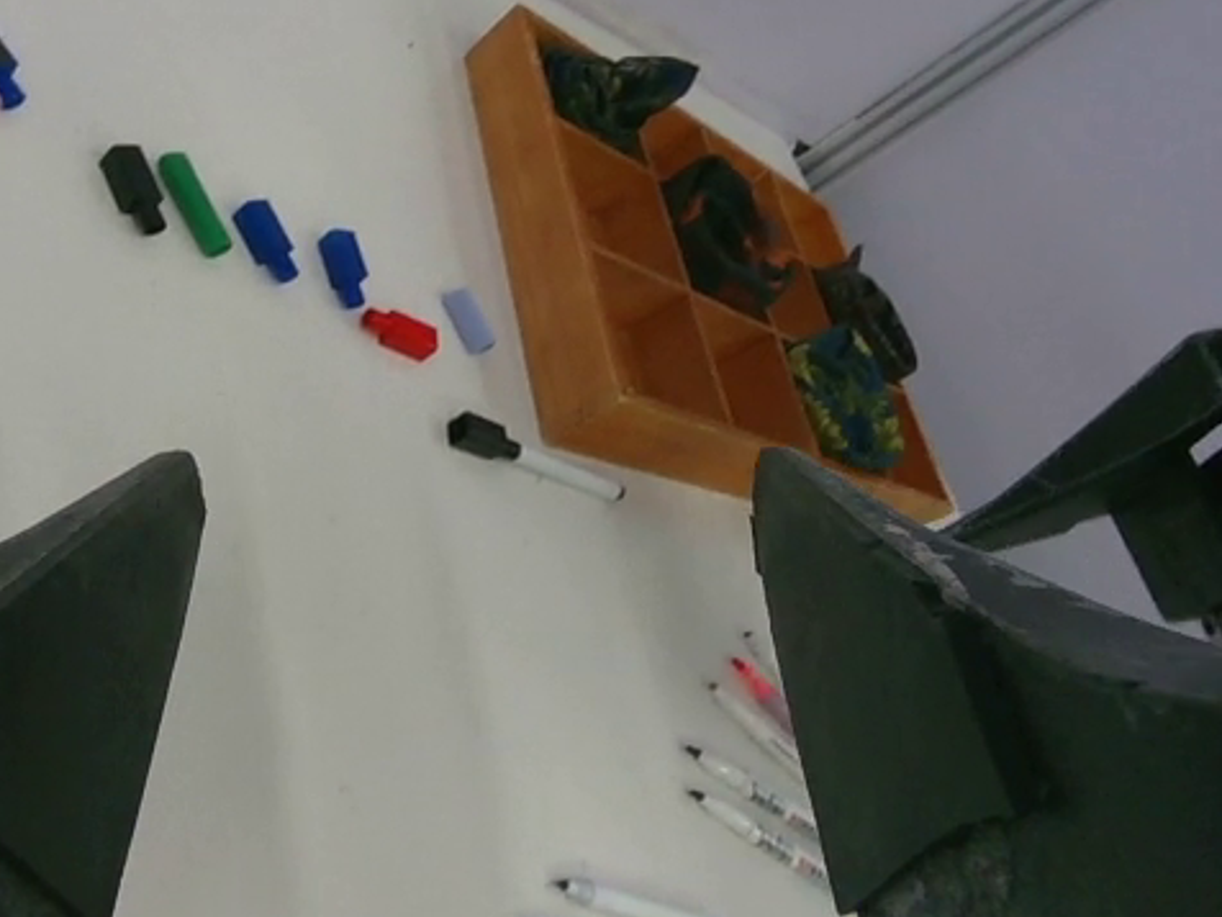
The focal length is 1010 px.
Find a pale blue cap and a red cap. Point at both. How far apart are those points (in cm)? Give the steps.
Pale blue cap: pixel (465, 324), depth ≈ 46.0 cm
Red cap: pixel (399, 335), depth ≈ 41.8 cm
Offset in the image plane ≈ 2.7 cm
Depth offset = 46.0 − 41.8 = 4.2 cm
Total distance = √(offset in the image plane² + depth offset²) = √(2.7² + 4.2²) = 5.0 cm
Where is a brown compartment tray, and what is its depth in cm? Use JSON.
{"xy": [537, 214], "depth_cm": 51.0}
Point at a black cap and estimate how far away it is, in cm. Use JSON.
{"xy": [476, 435], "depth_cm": 41.7}
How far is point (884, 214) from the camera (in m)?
0.955
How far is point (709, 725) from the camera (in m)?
0.445
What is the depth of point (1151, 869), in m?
0.062
